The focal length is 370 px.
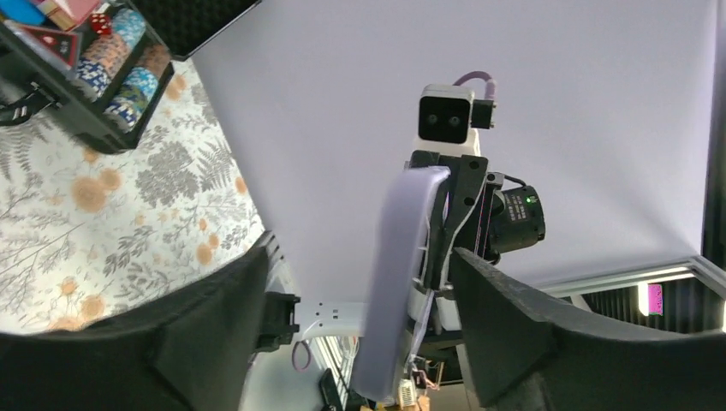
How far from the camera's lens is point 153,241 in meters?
0.54

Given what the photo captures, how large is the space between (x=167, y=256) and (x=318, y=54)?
471mm

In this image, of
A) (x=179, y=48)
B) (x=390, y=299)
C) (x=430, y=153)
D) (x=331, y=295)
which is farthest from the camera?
(x=331, y=295)

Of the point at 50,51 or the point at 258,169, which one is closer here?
the point at 50,51

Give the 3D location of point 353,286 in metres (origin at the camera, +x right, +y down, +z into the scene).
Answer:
(-0.030, 0.197, 0.943)

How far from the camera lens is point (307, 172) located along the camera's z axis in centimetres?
83.7

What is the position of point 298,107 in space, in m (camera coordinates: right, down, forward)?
(-0.141, -0.217, 0.783)

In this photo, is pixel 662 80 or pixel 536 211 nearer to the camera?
pixel 536 211

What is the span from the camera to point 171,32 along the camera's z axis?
1.925 feet

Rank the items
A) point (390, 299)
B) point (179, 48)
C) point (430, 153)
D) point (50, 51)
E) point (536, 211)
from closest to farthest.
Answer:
point (390, 299) < point (430, 153) < point (536, 211) < point (50, 51) < point (179, 48)

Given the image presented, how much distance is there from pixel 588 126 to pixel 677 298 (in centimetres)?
334.2

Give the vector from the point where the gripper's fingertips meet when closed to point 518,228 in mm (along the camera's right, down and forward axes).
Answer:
(146, -1, 194)

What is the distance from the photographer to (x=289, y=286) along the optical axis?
0.93 meters

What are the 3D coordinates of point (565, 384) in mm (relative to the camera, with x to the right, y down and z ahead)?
(35, 31, 64)

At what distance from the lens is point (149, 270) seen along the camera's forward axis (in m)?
0.52

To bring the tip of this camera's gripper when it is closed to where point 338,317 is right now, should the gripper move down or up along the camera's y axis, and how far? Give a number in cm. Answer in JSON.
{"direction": "down", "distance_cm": 15.7}

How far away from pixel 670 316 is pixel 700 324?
0.35 m

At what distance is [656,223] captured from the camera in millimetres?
780

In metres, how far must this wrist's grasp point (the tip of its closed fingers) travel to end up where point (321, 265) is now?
0.80

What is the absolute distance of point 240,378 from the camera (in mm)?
114

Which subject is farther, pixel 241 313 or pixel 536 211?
pixel 536 211

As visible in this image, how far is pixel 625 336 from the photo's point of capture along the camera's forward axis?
59 mm

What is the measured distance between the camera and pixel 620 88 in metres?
0.68

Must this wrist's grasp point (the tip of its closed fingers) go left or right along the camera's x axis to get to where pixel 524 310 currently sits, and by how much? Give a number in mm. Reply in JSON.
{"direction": "right", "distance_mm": 38}

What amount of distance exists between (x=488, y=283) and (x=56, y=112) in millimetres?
527

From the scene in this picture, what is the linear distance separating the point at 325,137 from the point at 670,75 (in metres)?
0.66

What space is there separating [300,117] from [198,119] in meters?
0.20
